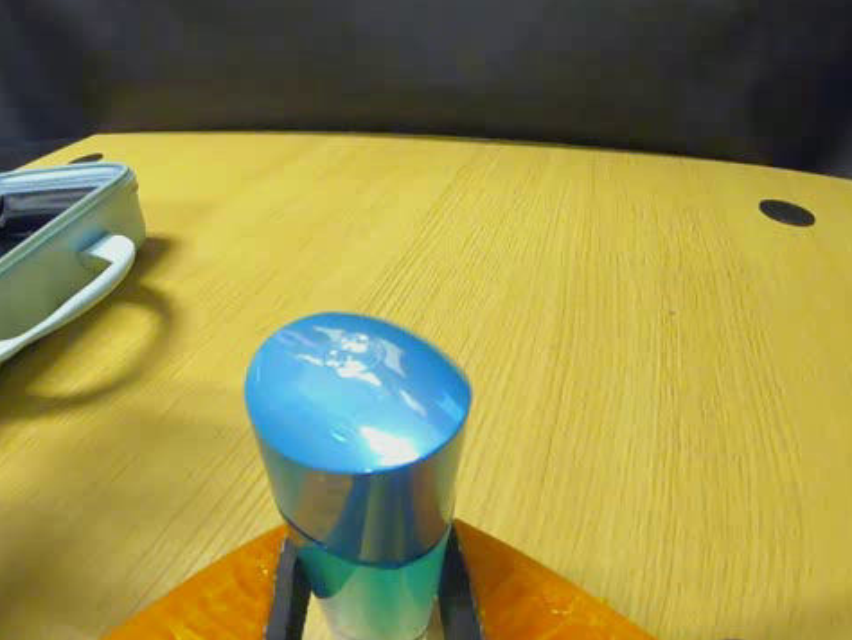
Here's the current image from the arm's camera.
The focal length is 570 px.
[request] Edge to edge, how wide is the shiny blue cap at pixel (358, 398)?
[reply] 1.3 inches
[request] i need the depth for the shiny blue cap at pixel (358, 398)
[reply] 3.4 inches
